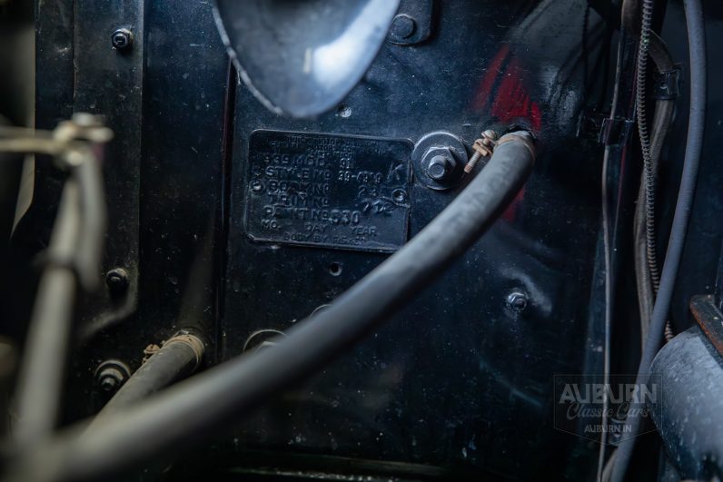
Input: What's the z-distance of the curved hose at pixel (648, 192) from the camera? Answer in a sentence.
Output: The camera is 0.623m from the curved hose at pixel (648, 192).
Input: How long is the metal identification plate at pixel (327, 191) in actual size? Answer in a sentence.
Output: It's 0.101m long.
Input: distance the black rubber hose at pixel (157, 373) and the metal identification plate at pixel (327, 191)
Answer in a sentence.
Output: That's roughly 0.151m.
